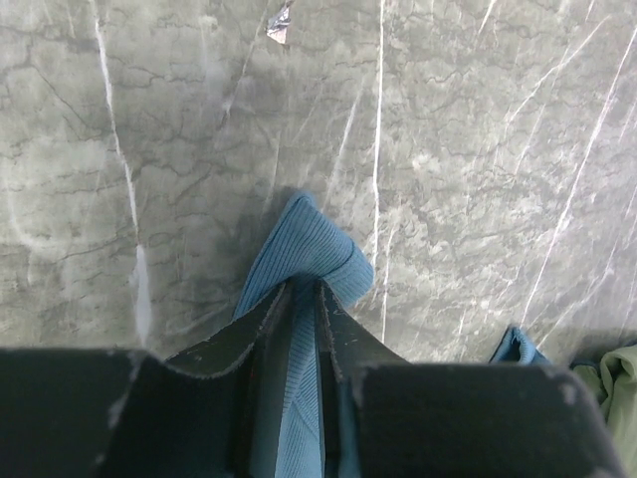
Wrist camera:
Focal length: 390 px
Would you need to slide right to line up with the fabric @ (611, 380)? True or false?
True
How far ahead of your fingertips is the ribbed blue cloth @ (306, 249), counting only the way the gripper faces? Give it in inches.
0.4 in
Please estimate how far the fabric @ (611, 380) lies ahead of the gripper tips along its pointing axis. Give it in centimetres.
3.7 cm
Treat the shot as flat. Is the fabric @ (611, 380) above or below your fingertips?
Below
